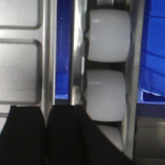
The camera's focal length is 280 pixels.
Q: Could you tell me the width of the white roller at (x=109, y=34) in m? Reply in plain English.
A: For the white roller at (x=109, y=34), the width is 0.023 m.
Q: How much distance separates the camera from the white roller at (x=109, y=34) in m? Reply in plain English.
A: The range from the camera to the white roller at (x=109, y=34) is 0.163 m.
